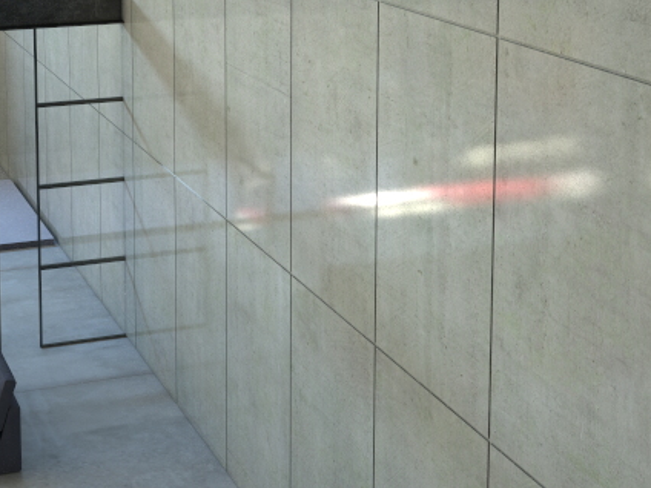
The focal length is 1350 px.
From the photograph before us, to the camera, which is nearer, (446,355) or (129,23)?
(446,355)

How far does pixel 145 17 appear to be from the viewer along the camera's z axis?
13.2 meters

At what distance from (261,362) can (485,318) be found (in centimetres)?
371

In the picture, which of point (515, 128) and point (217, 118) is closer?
point (515, 128)

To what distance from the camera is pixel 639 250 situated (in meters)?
6.49

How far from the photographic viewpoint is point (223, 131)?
11.5 metres

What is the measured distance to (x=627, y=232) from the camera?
6.55 meters

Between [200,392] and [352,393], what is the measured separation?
3449 mm

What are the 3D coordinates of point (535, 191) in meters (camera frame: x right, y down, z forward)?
(1.07, -0.28, 7.21)

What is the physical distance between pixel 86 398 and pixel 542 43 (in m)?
7.97

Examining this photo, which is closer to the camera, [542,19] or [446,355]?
[542,19]

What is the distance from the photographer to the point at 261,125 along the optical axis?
34.9 ft

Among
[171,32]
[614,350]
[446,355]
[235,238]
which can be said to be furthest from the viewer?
[171,32]

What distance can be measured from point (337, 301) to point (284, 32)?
1.98m

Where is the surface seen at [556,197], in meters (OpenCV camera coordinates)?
(1.15, -0.25, 7.04)

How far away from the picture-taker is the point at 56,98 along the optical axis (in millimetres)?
13981

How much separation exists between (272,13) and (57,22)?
432 centimetres

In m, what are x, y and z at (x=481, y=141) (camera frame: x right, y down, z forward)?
(0.86, -0.57, 7.62)

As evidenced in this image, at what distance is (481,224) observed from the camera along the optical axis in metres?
7.76

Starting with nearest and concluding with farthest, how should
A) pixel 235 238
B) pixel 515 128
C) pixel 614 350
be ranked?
1. pixel 614 350
2. pixel 515 128
3. pixel 235 238

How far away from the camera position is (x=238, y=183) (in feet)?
37.0

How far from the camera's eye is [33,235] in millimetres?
17947

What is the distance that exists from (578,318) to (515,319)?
0.59 metres
